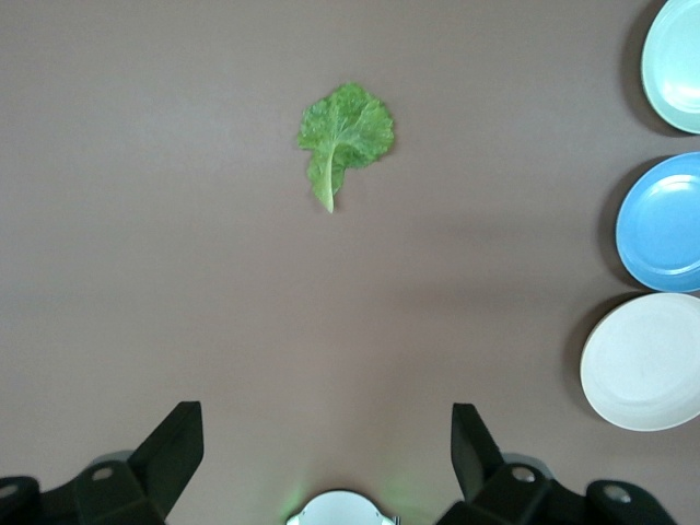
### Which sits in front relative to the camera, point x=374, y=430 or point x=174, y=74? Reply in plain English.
Point x=174, y=74, by the look of it.

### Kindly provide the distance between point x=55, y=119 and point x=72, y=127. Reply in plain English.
Straight line: 2.6 centimeters.

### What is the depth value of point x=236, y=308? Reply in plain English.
Point x=236, y=308 sits about 65.6 centimeters away.

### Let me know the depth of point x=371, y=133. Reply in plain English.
About 57.5 centimeters.

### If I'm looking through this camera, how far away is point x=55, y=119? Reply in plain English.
59.7 centimeters, roughly.

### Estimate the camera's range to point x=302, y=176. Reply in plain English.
Roughly 60.9 centimeters from the viewpoint.

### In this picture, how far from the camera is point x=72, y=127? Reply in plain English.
Estimated at 59.9 centimeters.

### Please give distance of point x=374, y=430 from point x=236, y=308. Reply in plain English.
My estimate is 30.0 centimeters.

